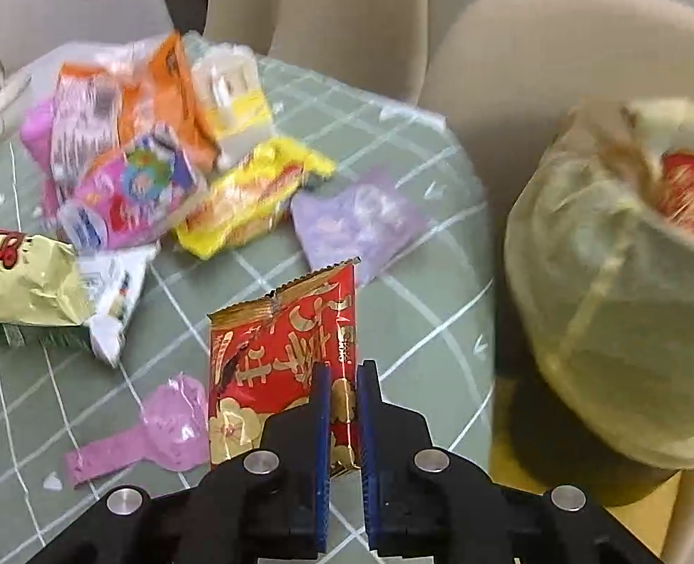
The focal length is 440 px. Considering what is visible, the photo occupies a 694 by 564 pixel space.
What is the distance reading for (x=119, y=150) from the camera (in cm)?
27.6

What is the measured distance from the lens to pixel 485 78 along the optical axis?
0.32 metres

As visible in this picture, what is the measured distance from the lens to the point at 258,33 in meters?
1.15

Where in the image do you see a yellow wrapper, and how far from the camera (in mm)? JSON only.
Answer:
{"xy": [247, 200], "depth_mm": 295}

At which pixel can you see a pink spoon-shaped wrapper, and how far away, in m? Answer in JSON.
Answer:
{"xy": [154, 428], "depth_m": 0.210}

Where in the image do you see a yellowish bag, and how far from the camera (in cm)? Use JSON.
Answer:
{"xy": [675, 286], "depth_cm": 15.4}

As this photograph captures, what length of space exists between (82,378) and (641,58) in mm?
465

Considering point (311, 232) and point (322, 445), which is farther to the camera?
point (311, 232)

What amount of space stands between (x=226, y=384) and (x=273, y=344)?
2.4 cm

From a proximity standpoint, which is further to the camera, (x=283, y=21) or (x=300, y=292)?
(x=283, y=21)

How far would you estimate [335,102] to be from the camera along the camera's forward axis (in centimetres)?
38.4

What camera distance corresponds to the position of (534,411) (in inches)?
13.49

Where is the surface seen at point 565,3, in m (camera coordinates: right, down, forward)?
(0.177, -0.221, 0.270)

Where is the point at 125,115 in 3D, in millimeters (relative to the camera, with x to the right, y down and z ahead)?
(-170, -126, 291)

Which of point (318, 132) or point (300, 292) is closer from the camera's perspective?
point (300, 292)

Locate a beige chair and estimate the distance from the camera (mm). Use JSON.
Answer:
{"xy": [588, 58], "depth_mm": 279}

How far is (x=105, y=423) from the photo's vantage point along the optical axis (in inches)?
8.47

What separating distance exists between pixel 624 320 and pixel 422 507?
164 millimetres

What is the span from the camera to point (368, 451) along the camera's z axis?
8.2 centimetres

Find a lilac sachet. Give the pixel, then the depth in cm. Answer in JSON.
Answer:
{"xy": [354, 222], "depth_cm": 27.9}

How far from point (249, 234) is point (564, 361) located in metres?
0.21

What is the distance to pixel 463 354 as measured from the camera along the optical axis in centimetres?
22.3
